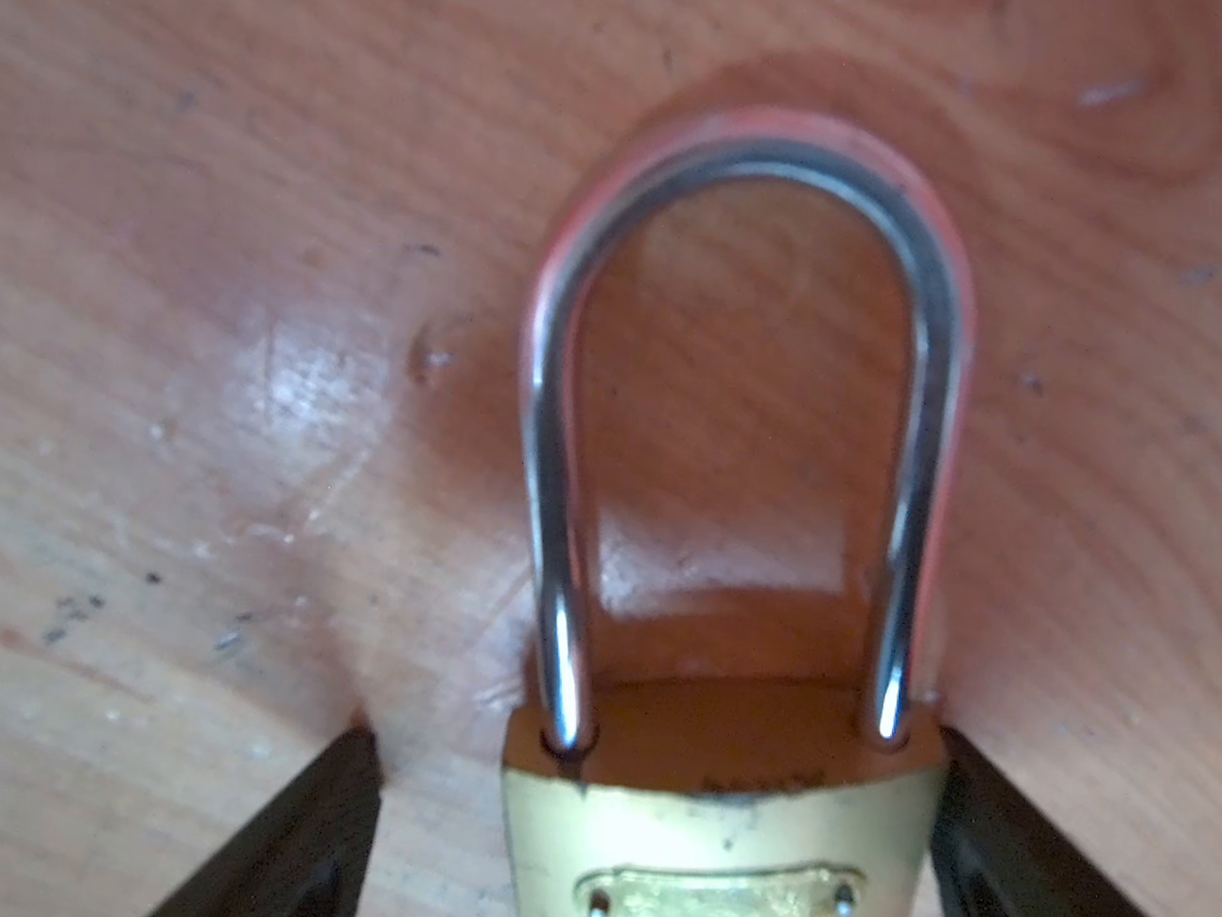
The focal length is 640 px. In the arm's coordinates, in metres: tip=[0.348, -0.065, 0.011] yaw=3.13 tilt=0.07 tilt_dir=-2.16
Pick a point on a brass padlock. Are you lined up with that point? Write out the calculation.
Brass padlock: pixel (715, 813)
Where the gripper would land: (639, 767)
Gap right in the picture: about 0.008 m
Gap up in the picture: about 0.011 m (as if seen from straight overhead; perspective puts the point's pixel below the landing spot)
Picture right, in the arm's axes = (cos(yaw), sin(yaw)) = (cos(3.13), sin(3.13)) = (-1.000, 0.012)
Picture up, in the arm's axes = (-sin(yaw), cos(yaw)) = (-0.012, -1.000)
Move = gap right * picture right + gap up * picture up = 0.008 * (-1.000, 0.012) + 0.011 * (-0.012, -1.000) = (-0.008, -0.011) m
Target = tip + move = (0.348, -0.065) + (-0.008, -0.011) = (0.340, -0.076) m
Length of the move = sqrt((-0.008)^2 + (-0.011)^2) = 0.014 m
Lined up (within 0.02 m)? 0.014 < 0.02, so yes
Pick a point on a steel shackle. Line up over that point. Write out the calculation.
Steel shackle: pixel (815, 150)
Where the gripper would land: (639, 767)
Gap right in the picture: about 0.017 m
Gap up in the picture: about 0.080 m
Picture right, in the arm's axes = (cos(yaw), sin(yaw)) = (cos(3.13), sin(3.13)) = (-1.000, 0.012)
Picture up, in the arm's axes = (-sin(yaw), cos(yaw)) = (-0.012, -1.000)
Move = gap right * picture right + gap up * picture up = 0.017 * (-1.000, 0.012) + 0.080 * (-0.012, -1.000) = (-0.018, -0.080) m
Target = tip + move = (0.348, -0.065) + (-0.018, -0.080) = (0.330, -0.145) m
Length of the move = sqrt((-0.018)^2 + (-0.080)^2) = 0.082 m
Lined up to begin with (within 0.02 m)? 0.082 >= 0.02, so no
